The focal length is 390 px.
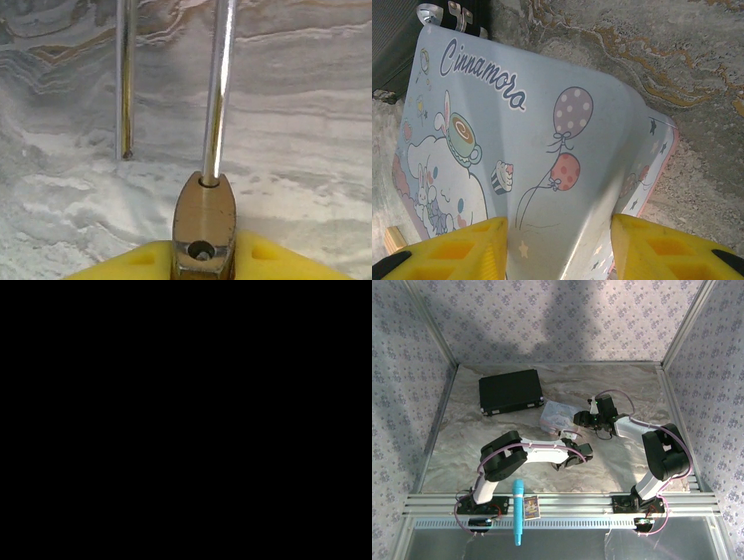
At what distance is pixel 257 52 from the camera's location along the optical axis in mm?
104

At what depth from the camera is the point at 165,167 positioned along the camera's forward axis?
0.384 feet

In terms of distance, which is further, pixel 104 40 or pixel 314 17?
pixel 104 40

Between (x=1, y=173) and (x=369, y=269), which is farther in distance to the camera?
(x=1, y=173)

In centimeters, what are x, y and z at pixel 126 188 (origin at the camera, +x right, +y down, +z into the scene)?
(-1.9, 1.5, 12.4)

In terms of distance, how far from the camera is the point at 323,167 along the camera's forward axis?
95 mm

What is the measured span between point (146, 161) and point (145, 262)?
0.142ft

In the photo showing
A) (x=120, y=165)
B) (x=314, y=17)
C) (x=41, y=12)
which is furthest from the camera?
(x=41, y=12)

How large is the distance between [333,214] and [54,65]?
106 millimetres

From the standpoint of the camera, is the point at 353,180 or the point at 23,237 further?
the point at 23,237

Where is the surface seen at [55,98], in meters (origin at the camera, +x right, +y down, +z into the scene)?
(-0.047, -0.015, 0.141)

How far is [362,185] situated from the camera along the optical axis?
0.090m

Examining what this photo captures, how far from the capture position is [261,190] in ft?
0.336

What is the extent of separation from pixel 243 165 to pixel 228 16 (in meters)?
0.045

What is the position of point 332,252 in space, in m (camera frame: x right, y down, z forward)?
(0.035, 0.027, 0.093)

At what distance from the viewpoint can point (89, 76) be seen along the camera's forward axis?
0.133m

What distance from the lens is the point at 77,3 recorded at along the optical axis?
0.450 ft

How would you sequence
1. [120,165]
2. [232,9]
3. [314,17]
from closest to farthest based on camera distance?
[232,9] → [314,17] → [120,165]

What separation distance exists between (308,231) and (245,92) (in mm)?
39

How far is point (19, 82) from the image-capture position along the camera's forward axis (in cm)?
15.1

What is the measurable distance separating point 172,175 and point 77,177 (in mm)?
38

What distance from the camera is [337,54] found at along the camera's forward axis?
0.094 m

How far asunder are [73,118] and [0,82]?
0.044 meters
